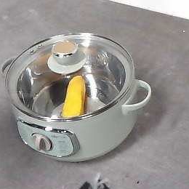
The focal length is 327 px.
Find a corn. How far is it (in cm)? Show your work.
Position in the image: (75, 96)
Opposite edges: (65, 95), (86, 98)
Span in pixels = √((86 - 65)² + (98 - 95)²) = 21 px
True span ≈ 4.0 cm
Distance = focal length · true span / span in pixels = 327 · 4.0 / 21 = 62.3 cm
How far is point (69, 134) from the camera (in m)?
0.544
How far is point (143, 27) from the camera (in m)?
0.890
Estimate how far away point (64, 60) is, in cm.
55.9
